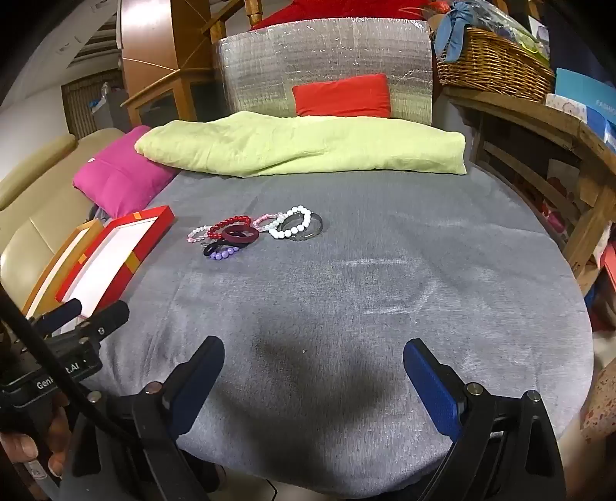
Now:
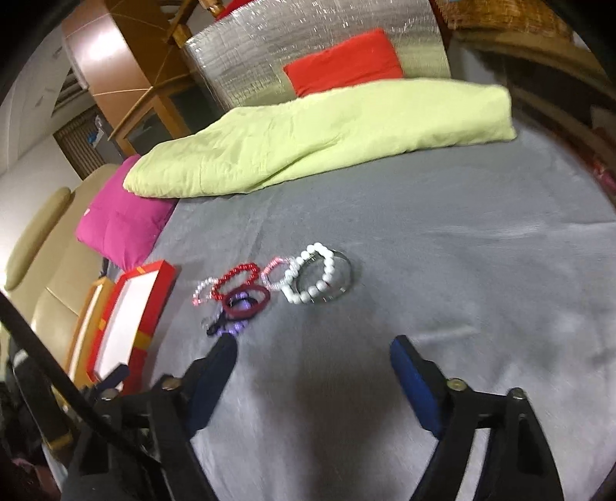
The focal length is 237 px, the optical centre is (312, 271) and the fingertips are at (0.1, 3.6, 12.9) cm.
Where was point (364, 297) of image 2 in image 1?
[329, 239]
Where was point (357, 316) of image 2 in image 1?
[323, 247]
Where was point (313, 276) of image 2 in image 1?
[295, 223]
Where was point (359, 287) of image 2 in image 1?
[326, 234]
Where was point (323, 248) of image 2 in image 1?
[304, 209]
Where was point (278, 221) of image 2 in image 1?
[270, 196]
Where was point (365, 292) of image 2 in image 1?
[330, 237]
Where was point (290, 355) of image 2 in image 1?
[271, 267]
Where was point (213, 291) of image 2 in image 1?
[209, 231]
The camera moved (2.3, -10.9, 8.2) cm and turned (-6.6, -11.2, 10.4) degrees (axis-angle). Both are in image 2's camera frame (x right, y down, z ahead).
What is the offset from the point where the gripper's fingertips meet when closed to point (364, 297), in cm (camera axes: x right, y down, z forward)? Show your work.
Same point in image 1: (329, 239)
Lens distortion: small
Without the rotation = (329, 239) rotated by (6.6, 11.2, -10.4) degrees = (369, 202)
Shift in y = 202 − 297 = -95 px
Pixels from centre = 202 − 271 = -69 px
Depth = (focal length × move down − pixels from centre × move ahead) ÷ shift = (237 × (-10.9) − (-69) × 8.2) ÷ (-95) = (-2583.3 − (-565.8)) ÷ (-95) = -2017.5 ÷ (-95) = 21.2 cm
Right of the camera = (x − centre x) × depth ÷ focal length = (364 − 312) × 21.2 ÷ 237 = 4.7 cm
Down from the camera = (y − centre y) × depth ÷ focal length = (297 − 271) × 21.2 ÷ 237 = 2.3 cm
From the fingertips = (right, down, depth) − fingertips = (4.7, 2.3, 21.2) − (0.1, 3.6, 12.9) = (4.6, -1.3, 8.3) cm
Would closing now pinch that exact spot? no
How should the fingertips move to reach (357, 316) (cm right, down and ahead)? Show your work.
Same point in image 1: (323, 247)
Lens distortion: small
Without the rotation = (323, 247) rotated by (6.6, 11.2, -10.4) degrees = (364, 212)
Shift in y = 212 − 316 = -104 px
Pixels from centre = 212 − 271 = -59 px
Depth = (focal length × move down − pixels from centre × move ahead) ÷ shift = (237 × (-10.9) − (-59) × 8.2) ÷ (-104) = (-2583.3 − (-483.8)) ÷ (-104) = -2099.5 ÷ (-104) = 20.2 cm
Right of the camera ≈ 4.0 cm
Down from the camera ≈ 3.9 cm
From the fingertips = (right, down, depth) − fingertips = (4.0, 3.9, 20.2) − (0.1, 3.6, 12.9) = (3.9, 0.3, 7.3) cm
Would closing now pinch that exact spot? no
